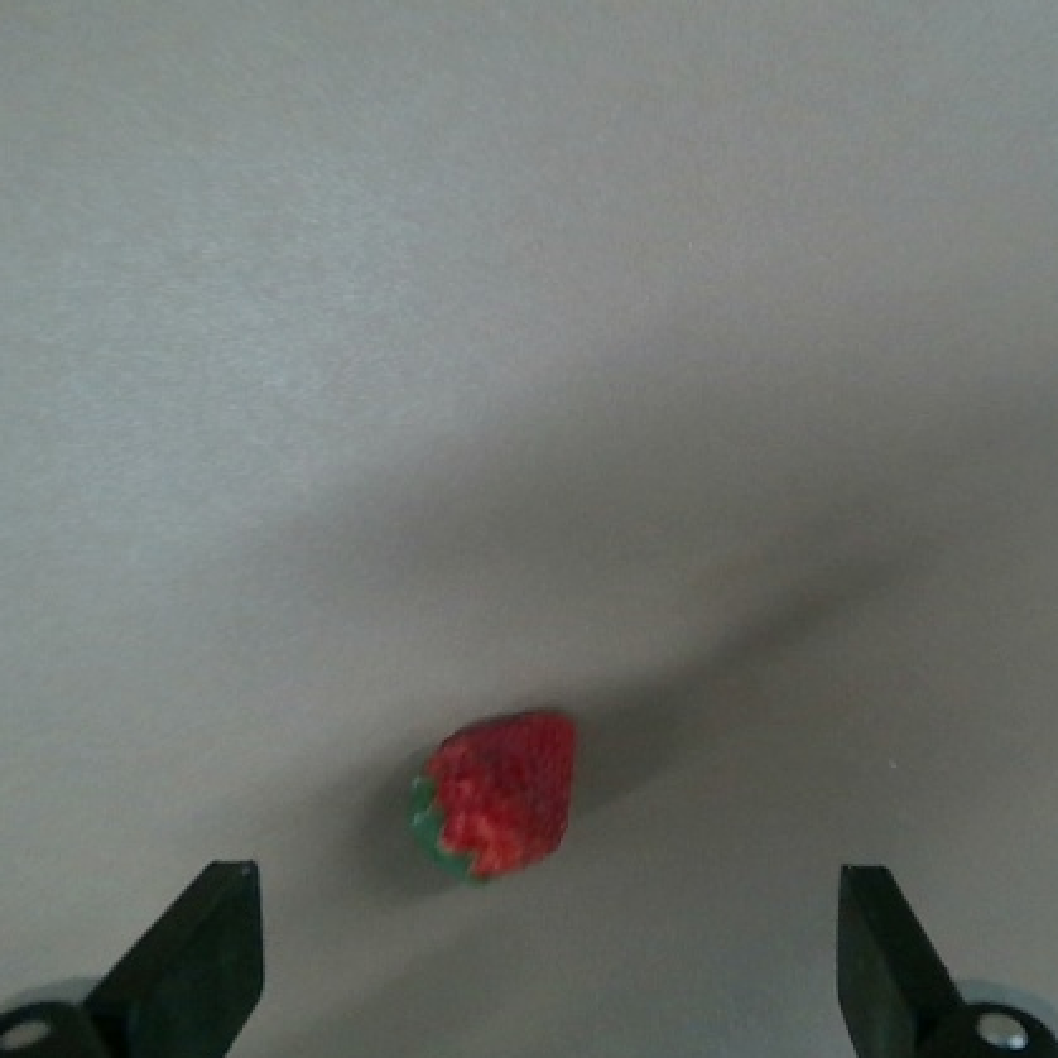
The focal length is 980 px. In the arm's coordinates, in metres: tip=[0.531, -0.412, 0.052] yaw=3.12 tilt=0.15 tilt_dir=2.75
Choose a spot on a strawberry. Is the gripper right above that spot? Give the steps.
Strawberry: pixel (491, 796)
Going straight down, the gripper lands at: (540, 805)
Error right in the picture ≈ -0.009 m
Error up in the picture ≈ 0.002 m
Picture right, in the arm's axes = (cos(yaw), sin(yaw)) = (cos(3.12), sin(3.12)) = (-1.000, 0.022)
Picture up, in the arm's axes = (-sin(yaw), cos(yaw)) = (-0.022, -1.000)
Move = error right · picture right + error up · picture up = -0.009 · (-1.000, 0.022) + 0.002 · (-0.022, -1.000) = (0.009, -0.002) m
New position = tip + move = (0.531, -0.412) + (0.009, -0.002) = (0.540, -0.414) m
Length of the move = √(0.009² + (-0.002)²) = 0.009 m
Lined up (within 0.02 m)? 0.009 < 0.02, so yes
